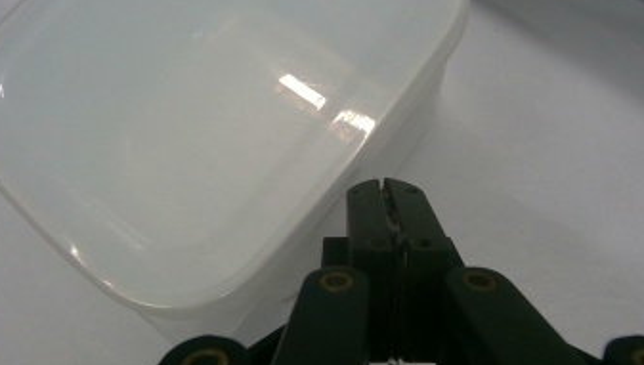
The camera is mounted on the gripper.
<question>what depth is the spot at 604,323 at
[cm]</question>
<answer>12.8 centimeters, roughly.</answer>
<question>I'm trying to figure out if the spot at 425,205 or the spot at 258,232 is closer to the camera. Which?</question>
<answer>the spot at 425,205</answer>
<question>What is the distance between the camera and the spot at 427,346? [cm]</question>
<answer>Roughly 7.7 centimeters.</answer>
